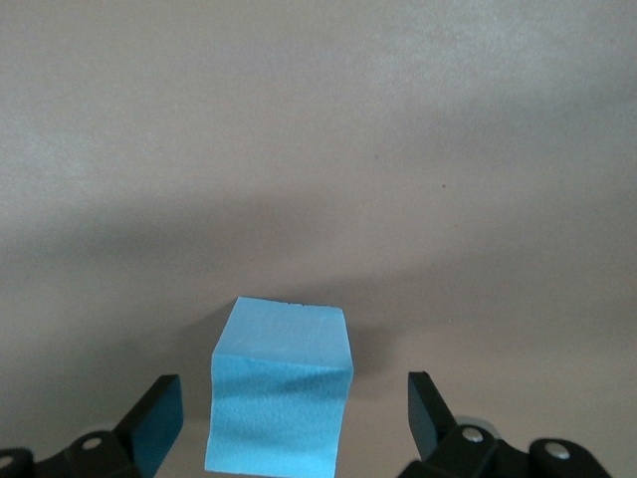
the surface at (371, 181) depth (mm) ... 196
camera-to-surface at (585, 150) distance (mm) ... 195
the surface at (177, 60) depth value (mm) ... 180
